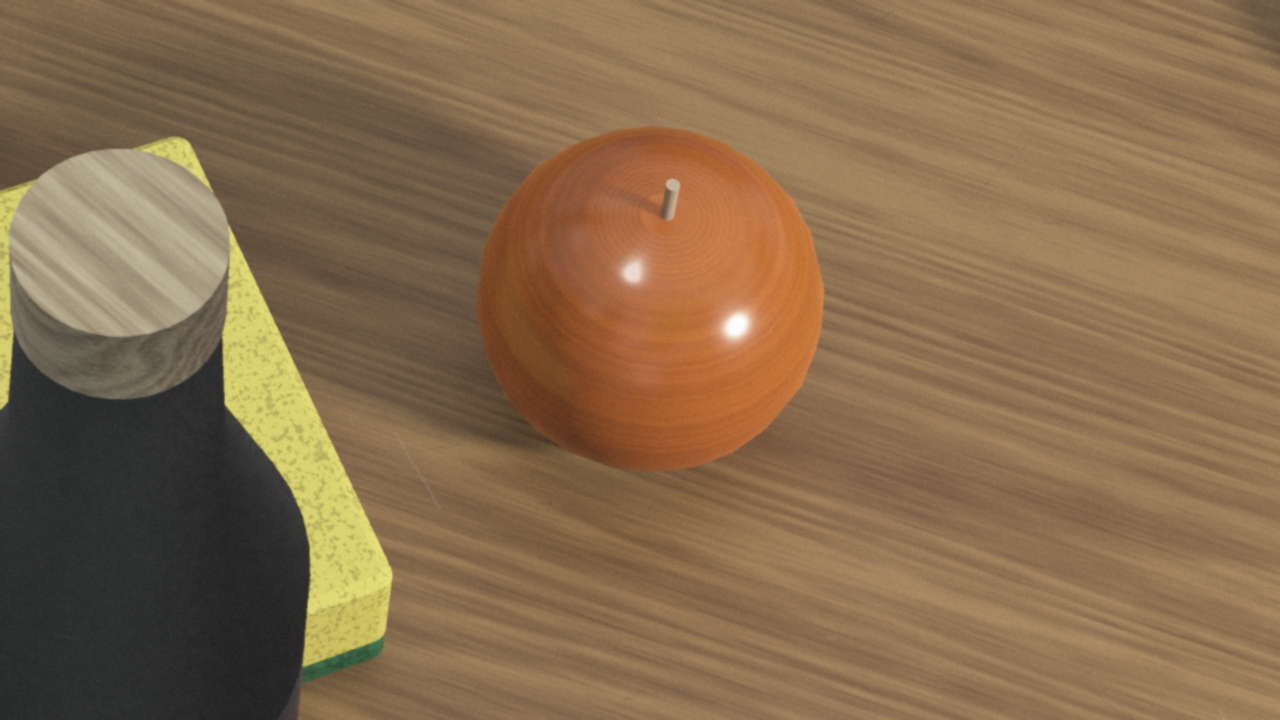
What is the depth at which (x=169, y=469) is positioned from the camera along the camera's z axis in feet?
2.257

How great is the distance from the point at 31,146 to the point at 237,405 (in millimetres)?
89

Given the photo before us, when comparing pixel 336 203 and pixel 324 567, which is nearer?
pixel 324 567

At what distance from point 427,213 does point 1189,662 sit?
170 mm

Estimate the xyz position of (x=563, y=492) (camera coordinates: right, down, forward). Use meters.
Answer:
(-0.014, 0.025, 0.912)

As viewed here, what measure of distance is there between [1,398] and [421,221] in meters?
0.103

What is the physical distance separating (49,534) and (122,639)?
0.070 feet

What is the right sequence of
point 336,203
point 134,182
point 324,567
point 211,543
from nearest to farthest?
point 134,182 < point 211,543 < point 324,567 < point 336,203

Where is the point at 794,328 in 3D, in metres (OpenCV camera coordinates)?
(0.028, -0.006, 0.883)

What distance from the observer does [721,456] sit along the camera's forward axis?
898 millimetres

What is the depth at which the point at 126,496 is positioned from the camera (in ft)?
2.263

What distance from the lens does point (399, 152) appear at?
0.946 meters

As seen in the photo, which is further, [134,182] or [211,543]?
[211,543]

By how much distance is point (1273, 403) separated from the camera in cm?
93.8

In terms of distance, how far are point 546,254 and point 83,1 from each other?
13.3cm

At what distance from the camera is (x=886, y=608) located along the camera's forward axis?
906 millimetres

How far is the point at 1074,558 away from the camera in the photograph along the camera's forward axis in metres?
0.916

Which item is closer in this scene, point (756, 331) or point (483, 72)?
point (756, 331)

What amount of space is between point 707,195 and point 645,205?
0.47 inches

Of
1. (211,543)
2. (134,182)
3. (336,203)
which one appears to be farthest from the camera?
(336,203)

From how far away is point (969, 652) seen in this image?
0.903 metres

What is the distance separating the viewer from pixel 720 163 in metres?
0.886

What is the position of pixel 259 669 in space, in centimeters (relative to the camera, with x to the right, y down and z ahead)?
(-5.7, 4.7, 73.1)
